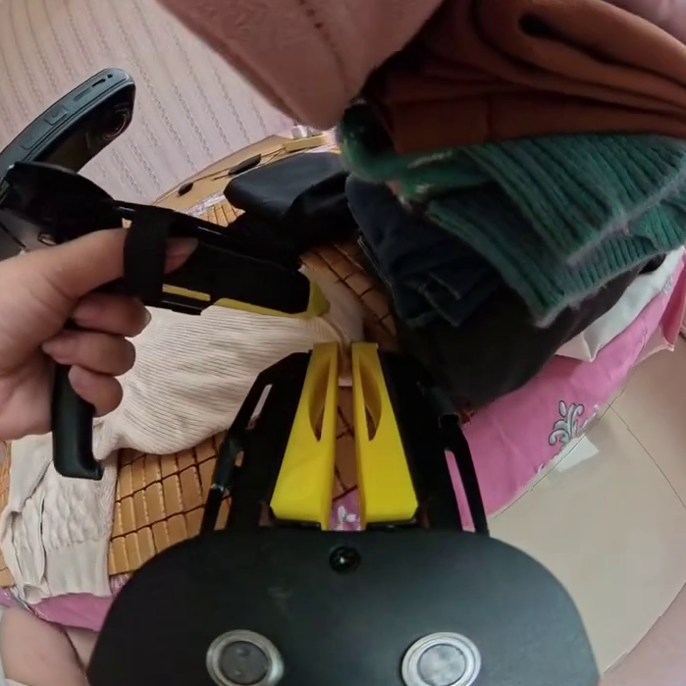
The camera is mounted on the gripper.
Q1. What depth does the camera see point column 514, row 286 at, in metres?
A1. 0.132 m

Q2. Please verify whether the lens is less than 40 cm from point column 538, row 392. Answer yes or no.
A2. yes

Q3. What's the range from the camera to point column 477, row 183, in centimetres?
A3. 13.1 cm

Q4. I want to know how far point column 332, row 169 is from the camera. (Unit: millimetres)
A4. 483 mm

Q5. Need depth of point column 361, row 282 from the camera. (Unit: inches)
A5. 12.9 in

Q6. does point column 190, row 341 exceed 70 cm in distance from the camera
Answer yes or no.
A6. no

